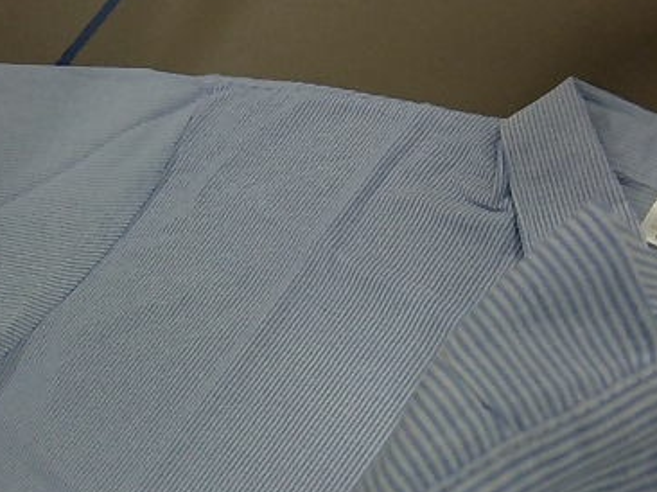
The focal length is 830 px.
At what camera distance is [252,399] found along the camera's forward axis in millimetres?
406

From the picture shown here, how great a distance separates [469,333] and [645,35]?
32.8 centimetres

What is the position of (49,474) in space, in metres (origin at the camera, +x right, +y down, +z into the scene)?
(-0.144, 0.118, 0.421)

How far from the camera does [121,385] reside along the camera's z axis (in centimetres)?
43.2

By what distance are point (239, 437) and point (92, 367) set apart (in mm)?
98

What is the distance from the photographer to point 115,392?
43.1 cm

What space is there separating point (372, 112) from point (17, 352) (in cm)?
24.0

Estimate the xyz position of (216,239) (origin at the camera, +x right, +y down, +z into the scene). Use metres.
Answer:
(-0.062, -0.003, 0.453)

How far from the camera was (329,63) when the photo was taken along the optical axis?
48.3 cm

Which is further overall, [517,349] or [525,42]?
[525,42]

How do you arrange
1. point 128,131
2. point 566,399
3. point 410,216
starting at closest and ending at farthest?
point 566,399
point 410,216
point 128,131

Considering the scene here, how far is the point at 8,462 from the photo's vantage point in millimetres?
432

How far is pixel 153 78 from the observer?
51.7 centimetres

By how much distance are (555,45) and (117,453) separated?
31.0 centimetres

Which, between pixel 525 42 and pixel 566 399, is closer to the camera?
pixel 566 399

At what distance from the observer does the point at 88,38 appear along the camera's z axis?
1.806ft

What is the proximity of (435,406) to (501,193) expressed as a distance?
0.276 meters

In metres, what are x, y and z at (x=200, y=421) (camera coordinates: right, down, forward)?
(-0.064, 0.087, 0.409)

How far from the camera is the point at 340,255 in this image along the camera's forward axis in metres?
0.427

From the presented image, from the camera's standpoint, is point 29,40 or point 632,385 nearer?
point 632,385

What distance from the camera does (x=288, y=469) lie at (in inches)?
15.19

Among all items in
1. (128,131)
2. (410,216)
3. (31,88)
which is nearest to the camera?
(410,216)

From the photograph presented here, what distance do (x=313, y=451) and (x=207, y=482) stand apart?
0.179ft
